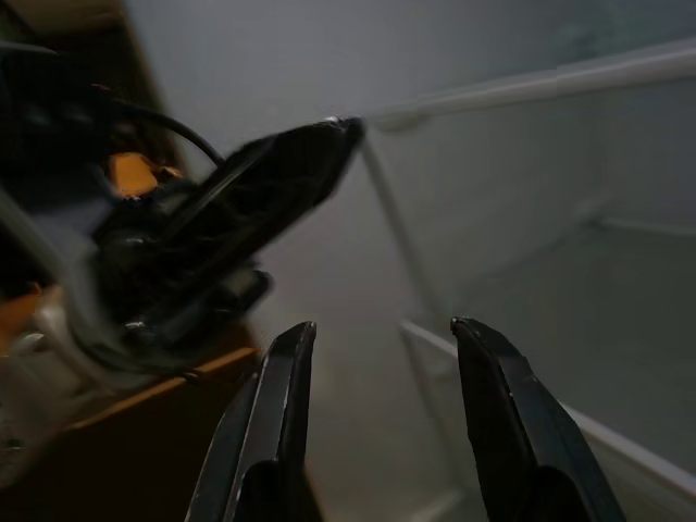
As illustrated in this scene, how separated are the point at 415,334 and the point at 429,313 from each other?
0.025m

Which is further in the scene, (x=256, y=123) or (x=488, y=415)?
(x=256, y=123)

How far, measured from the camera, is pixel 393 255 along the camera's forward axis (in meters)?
0.403

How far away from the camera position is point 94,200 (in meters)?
0.158

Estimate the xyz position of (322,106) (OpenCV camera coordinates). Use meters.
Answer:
(-0.020, -0.118, 0.344)

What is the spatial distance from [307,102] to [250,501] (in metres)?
0.315

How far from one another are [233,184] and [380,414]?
0.354 meters

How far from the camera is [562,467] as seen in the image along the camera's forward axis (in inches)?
2.57

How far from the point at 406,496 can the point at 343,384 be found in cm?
15.7

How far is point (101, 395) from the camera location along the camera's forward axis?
18.1cm

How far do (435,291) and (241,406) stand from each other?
370mm

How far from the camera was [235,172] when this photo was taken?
0.125 m

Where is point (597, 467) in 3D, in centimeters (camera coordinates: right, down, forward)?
(3.8, 3.2, 6.6)

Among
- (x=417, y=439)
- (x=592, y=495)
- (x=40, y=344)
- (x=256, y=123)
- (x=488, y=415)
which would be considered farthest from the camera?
(x=417, y=439)

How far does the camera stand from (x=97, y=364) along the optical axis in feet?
0.546

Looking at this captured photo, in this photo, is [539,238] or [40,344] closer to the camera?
[40,344]

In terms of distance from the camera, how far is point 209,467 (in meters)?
0.068

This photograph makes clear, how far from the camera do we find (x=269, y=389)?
79mm

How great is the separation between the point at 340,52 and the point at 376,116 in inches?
2.24

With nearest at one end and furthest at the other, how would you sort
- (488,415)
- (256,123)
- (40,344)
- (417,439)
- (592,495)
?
(592,495) → (488,415) → (40,344) → (256,123) → (417,439)

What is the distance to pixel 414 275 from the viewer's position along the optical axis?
419 millimetres

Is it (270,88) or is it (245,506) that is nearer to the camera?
(245,506)

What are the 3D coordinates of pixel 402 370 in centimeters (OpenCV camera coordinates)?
(5.4, 11.2, 43.0)
